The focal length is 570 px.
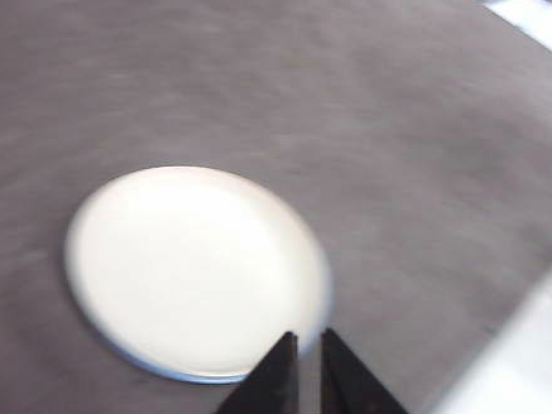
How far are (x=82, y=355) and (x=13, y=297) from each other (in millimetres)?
72

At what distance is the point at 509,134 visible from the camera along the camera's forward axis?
76.9cm

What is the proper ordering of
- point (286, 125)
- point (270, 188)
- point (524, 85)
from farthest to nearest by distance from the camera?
1. point (524, 85)
2. point (286, 125)
3. point (270, 188)

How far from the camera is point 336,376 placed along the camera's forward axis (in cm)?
9.8

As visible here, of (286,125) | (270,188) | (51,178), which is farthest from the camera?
(286,125)

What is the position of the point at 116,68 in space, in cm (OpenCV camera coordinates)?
(-17.6, -15.4, 65.4)

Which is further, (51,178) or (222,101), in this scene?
(222,101)

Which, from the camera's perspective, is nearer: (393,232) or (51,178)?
(51,178)

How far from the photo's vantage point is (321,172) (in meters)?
0.621

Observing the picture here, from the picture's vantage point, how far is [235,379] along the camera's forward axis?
1.433ft

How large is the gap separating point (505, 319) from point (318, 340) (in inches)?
7.83

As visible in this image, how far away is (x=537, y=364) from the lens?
51.8 centimetres

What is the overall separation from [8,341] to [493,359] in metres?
0.400

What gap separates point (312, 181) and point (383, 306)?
0.159m

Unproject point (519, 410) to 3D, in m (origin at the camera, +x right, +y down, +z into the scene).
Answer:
(0.209, 0.175, 0.482)

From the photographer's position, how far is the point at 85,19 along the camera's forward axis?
0.699 m

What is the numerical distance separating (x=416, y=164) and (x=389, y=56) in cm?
22.5

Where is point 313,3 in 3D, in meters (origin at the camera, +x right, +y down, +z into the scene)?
(0.058, -0.309, 0.871)

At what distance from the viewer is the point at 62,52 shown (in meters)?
0.650

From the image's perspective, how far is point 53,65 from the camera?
2.073 feet

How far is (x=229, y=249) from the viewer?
0.512 metres

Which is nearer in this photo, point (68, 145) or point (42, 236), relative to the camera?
point (42, 236)

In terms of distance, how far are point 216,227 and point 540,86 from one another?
625 mm
